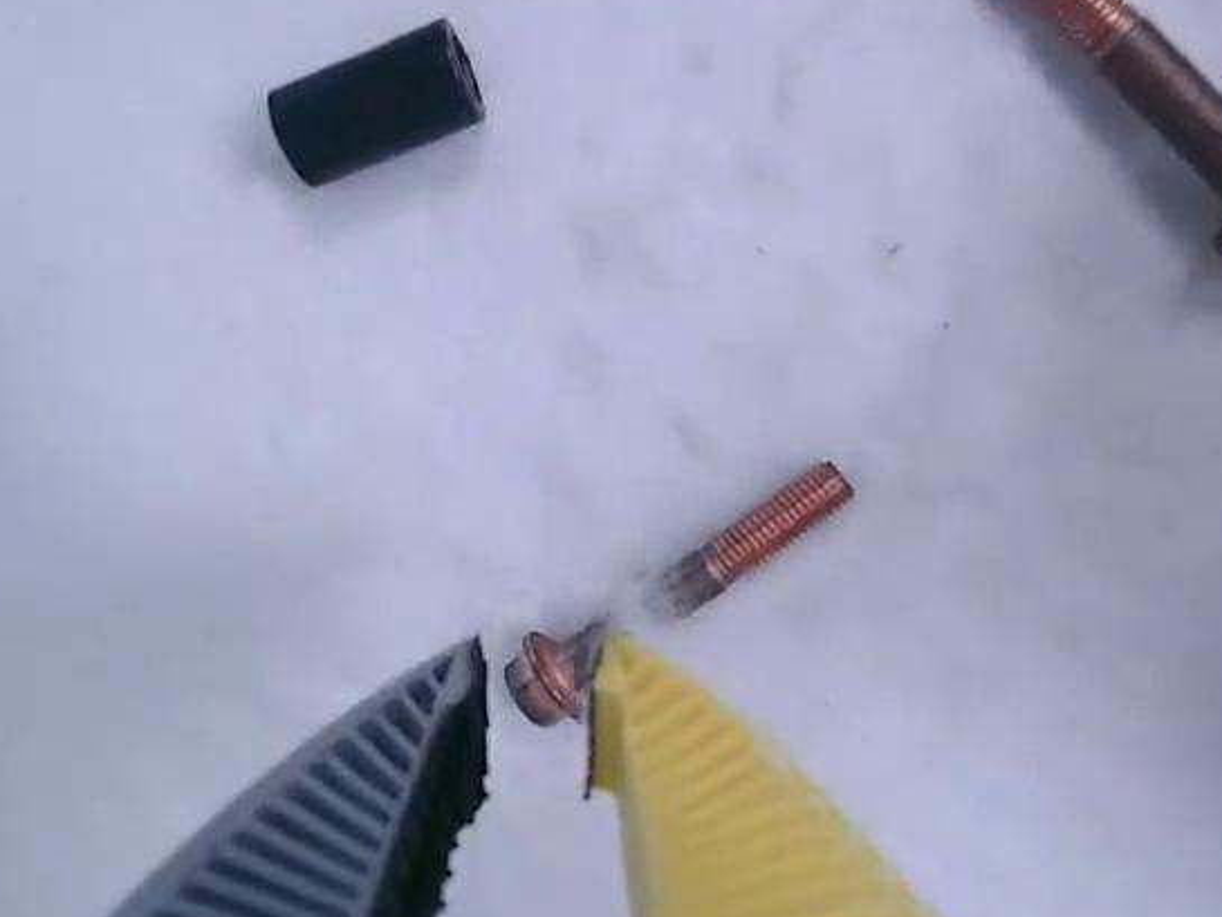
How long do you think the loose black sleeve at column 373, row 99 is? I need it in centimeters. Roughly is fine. about 3 centimeters
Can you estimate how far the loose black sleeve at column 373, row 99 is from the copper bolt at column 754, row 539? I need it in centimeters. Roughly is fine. about 10 centimeters
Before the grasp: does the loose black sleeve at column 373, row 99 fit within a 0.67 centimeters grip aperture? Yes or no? no
